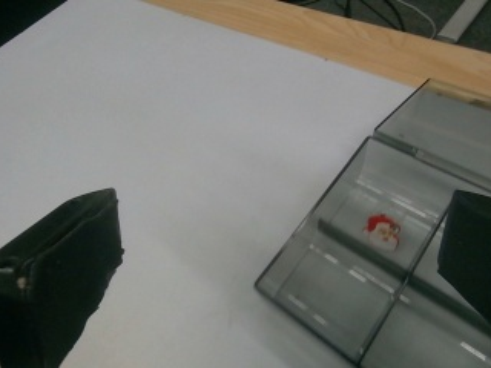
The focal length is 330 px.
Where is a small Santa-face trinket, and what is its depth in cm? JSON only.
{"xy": [382, 229], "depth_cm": 22.2}
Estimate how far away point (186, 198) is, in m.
0.267
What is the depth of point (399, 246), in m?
0.215
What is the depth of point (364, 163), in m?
0.233
